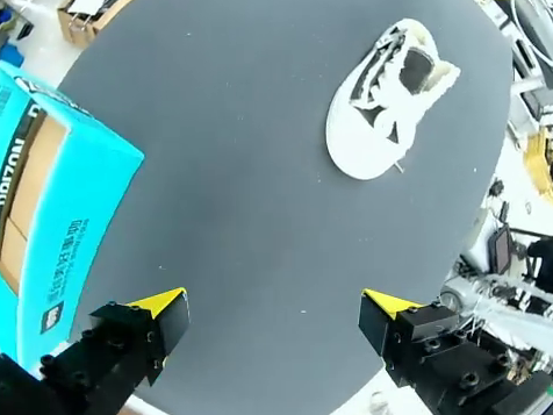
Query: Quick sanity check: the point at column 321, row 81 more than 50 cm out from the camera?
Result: No.
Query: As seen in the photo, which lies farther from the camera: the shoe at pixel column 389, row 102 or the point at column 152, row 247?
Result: point at column 152, row 247
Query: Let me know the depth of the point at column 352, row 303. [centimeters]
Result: 30.4
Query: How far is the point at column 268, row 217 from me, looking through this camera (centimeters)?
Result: 28.4
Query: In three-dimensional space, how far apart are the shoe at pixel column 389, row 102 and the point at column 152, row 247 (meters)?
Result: 0.316
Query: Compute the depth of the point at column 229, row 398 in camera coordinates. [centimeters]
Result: 29.6
